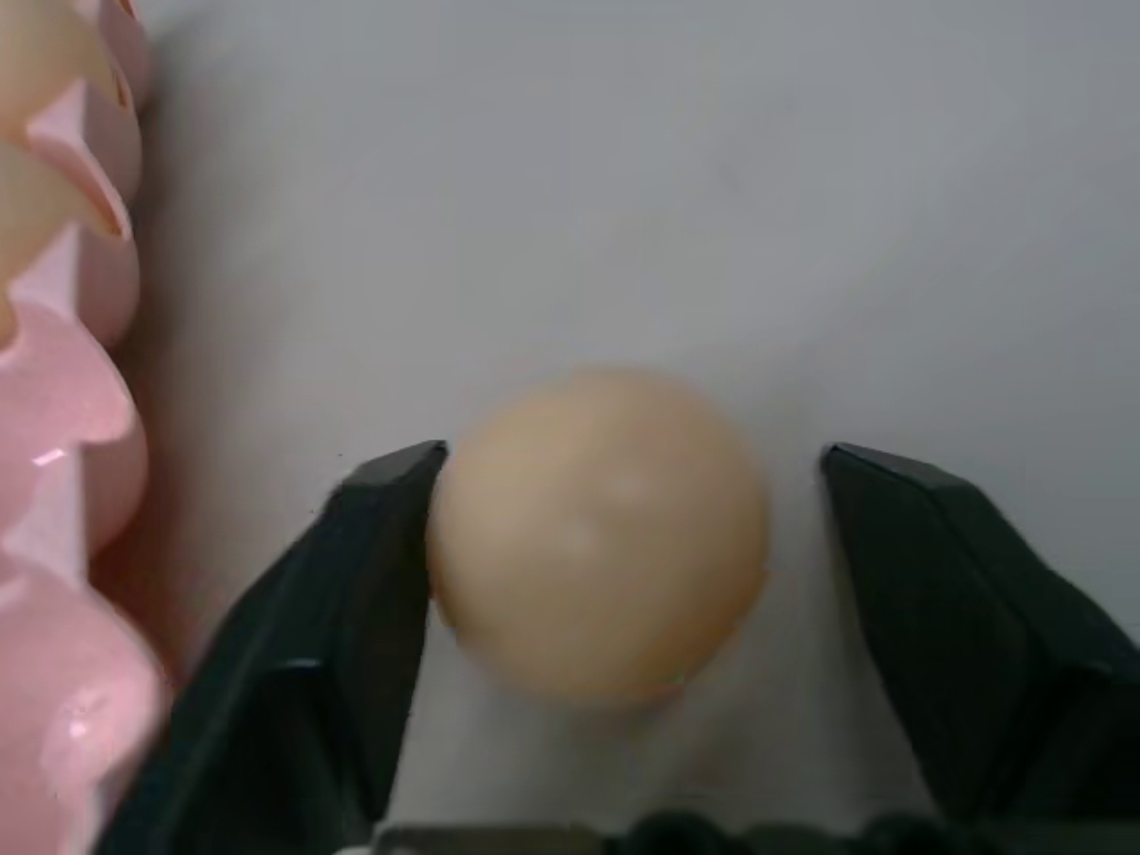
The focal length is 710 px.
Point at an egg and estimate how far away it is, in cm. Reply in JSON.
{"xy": [599, 515], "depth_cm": 7.5}
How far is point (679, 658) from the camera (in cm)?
7.8
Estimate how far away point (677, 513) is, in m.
0.076
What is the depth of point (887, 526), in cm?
8.3
